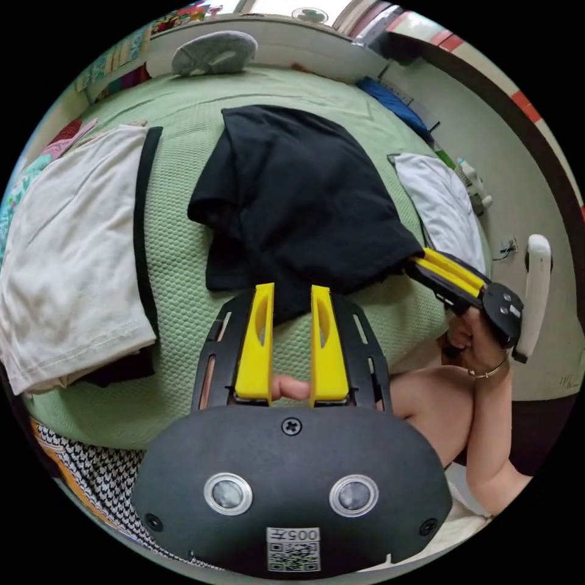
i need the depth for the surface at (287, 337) 23.3 cm
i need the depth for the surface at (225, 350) 7.6 cm
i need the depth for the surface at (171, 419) 17.7 cm
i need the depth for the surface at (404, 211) 34.9 cm
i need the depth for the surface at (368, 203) 28.9 cm
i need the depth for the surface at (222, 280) 21.8 cm
